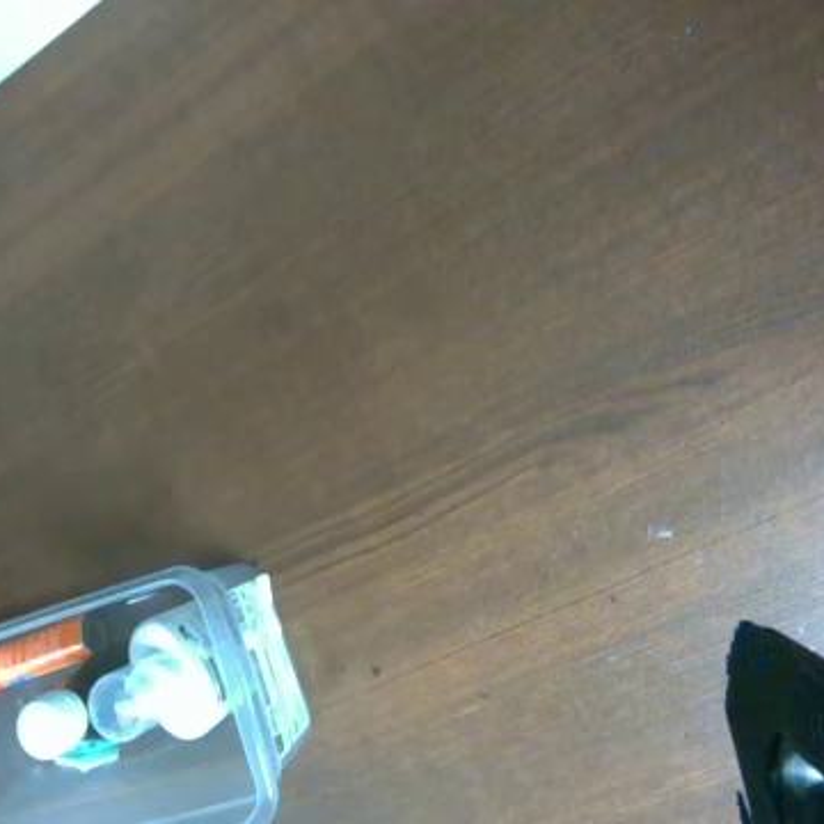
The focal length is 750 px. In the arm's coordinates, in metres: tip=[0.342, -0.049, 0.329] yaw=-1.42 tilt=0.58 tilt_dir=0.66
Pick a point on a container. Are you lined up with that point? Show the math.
Container: pixel (204, 779)
Spot straight below the gripper: (496, 510)
Error right in the picture ≈ -0.180 m
Error up in the picture ≈ -0.174 m
Picture right, in the arm's axes = (cos(yaw), sin(yaw)) = (cos(-1.42), sin(-1.42)) = (0.150, -0.989)
Picture up, in the arm's axes = (-sin(yaw), cos(yaw)) = (0.989, 0.150)
Move = error right * picture right + error up * picture up = -0.180 * (0.150, -0.989) + (-0.174) * (0.989, 0.150) = (-0.199, 0.152) m
Goal = tip + move = (0.342, -0.049) + (-0.199, 0.152) = (0.143, 0.103) m
Distance to move = sqrt((-0.199)^2 + 0.152^2) = 0.250 m
Lined up (within 0.02 m)? 0.250 >= 0.02, so no
